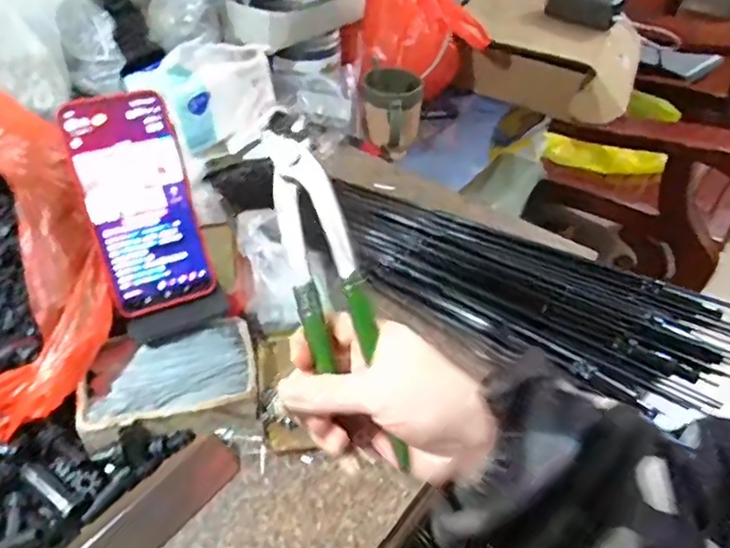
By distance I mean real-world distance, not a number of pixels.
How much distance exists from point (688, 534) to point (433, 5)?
0.793 meters

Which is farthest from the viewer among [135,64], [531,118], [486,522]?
[531,118]

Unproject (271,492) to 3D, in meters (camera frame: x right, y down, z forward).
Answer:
(-0.068, 0.160, 0.455)

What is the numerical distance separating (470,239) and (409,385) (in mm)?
357

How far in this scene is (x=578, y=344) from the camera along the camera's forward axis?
21.88 inches

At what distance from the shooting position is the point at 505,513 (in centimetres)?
28.1

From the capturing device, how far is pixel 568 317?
0.570 m

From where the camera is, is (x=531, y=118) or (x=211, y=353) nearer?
(x=211, y=353)

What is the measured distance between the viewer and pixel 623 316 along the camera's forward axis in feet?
1.850

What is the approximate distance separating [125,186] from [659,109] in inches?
62.01

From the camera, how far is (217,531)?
43.3 cm

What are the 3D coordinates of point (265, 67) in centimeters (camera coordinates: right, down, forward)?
(-12.1, -25.1, 75.7)

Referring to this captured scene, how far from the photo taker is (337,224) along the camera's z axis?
1.081ft

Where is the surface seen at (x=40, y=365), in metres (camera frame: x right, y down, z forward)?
(-0.222, 0.063, 0.431)

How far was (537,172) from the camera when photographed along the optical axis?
127.4 centimetres

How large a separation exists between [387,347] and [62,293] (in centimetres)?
26.7

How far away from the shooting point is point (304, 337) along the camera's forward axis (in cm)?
32.8

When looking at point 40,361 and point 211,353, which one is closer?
point 40,361

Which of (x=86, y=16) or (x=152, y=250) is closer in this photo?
(x=152, y=250)

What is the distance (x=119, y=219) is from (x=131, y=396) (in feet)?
0.441

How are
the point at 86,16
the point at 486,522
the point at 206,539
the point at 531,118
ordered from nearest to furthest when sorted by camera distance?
the point at 486,522 < the point at 206,539 < the point at 86,16 < the point at 531,118

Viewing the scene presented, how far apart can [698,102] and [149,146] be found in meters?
2.009

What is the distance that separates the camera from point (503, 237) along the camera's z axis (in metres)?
0.652
